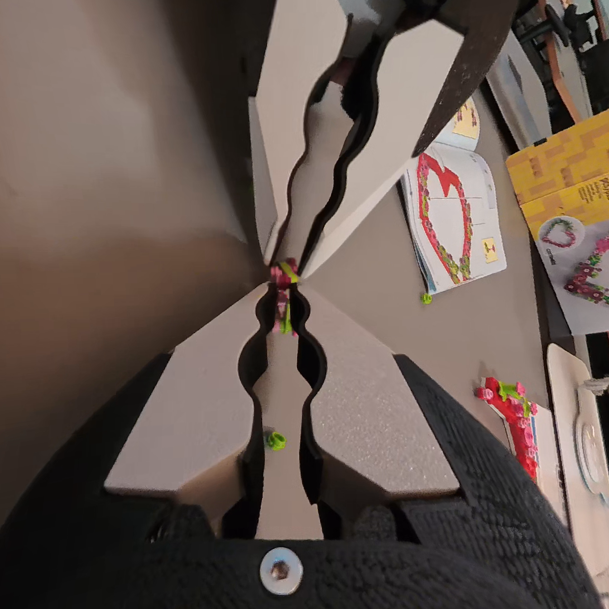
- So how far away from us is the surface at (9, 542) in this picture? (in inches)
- I'd say 2.1 in.
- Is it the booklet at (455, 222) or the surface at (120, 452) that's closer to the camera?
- The closer one is the surface at (120, 452).
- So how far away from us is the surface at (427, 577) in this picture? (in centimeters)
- Roughly 4.9 cm from the viewpoint.
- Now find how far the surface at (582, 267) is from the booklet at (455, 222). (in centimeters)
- Close to 24.7 cm.
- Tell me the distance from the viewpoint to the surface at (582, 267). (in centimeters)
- The surface at (582, 267) sits about 45.5 cm away.
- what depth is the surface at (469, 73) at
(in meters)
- Estimated at 0.136 m.
